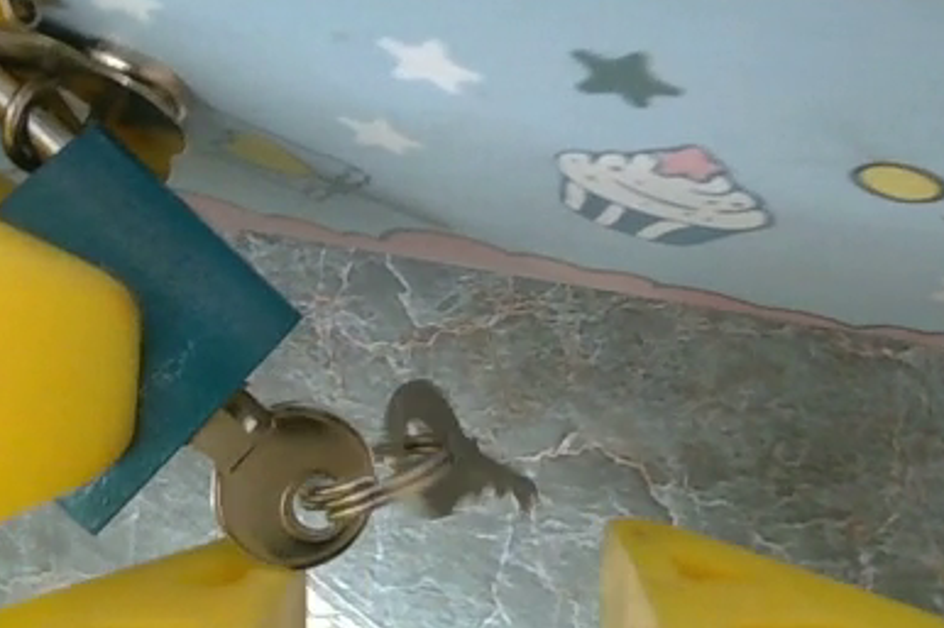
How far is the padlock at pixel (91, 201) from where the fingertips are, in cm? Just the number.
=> 4.9
